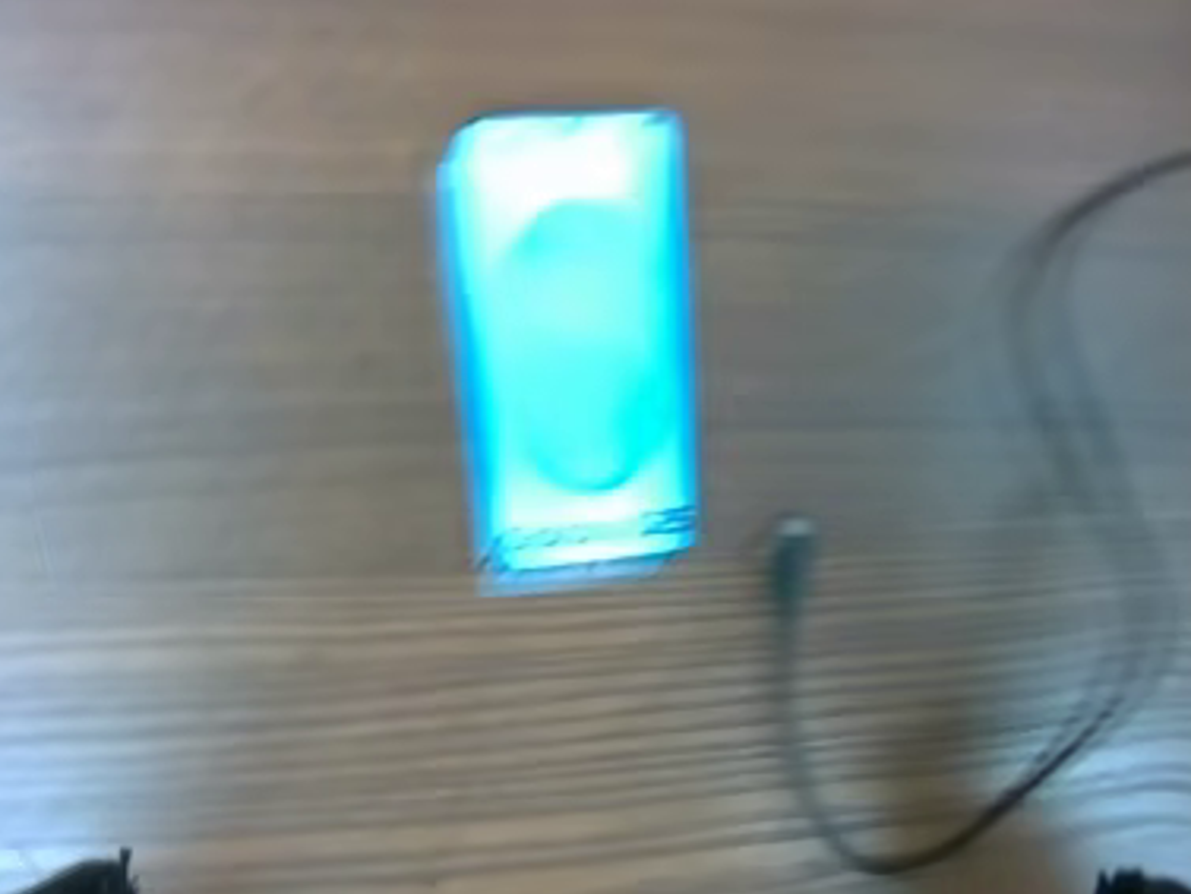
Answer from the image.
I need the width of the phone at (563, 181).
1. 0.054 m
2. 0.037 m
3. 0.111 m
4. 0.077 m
4.
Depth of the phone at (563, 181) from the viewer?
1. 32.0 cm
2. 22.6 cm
1.
